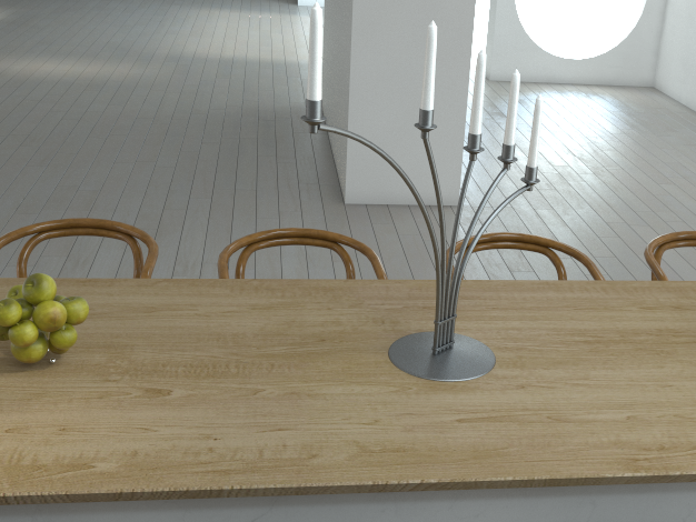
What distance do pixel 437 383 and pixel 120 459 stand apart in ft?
2.39

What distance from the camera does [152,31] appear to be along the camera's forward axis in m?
11.5

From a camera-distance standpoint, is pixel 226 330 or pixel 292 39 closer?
pixel 226 330

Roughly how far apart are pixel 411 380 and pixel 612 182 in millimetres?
4777

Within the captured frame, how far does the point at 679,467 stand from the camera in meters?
1.98

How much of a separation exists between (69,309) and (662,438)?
134 centimetres

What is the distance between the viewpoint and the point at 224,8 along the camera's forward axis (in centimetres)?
1355

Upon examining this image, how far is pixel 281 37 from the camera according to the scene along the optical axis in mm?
11608

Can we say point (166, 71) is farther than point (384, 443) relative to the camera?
Yes

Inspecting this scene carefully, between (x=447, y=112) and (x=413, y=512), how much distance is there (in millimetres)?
4130

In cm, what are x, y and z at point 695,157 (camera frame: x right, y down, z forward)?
(269, -81, 745)

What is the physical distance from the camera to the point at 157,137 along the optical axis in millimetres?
7222

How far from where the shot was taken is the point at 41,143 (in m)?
6.92

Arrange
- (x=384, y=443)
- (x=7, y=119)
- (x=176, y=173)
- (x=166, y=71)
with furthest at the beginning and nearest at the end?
(x=166, y=71) → (x=7, y=119) → (x=176, y=173) → (x=384, y=443)

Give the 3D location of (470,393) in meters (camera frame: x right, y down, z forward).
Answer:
(0.28, 0.30, 2.24)

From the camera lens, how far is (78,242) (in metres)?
5.23

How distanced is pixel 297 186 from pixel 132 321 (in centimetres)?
382

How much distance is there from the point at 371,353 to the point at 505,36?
785 centimetres

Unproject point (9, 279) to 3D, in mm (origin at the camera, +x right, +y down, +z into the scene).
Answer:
(-909, 50, 2751)

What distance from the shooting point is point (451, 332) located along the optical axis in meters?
2.40

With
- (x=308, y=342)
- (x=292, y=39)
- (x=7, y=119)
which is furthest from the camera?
(x=292, y=39)

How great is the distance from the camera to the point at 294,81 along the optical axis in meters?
9.29

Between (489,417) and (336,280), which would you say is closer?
(489,417)
